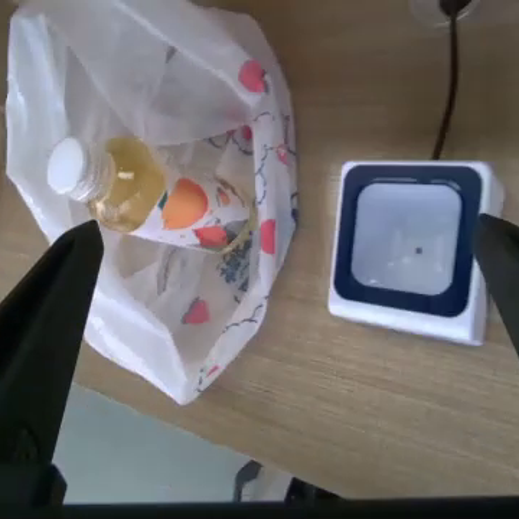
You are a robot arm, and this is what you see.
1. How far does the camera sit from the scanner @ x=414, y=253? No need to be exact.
11 inches
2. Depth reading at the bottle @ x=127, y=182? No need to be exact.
13 inches
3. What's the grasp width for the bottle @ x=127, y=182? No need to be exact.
2 inches
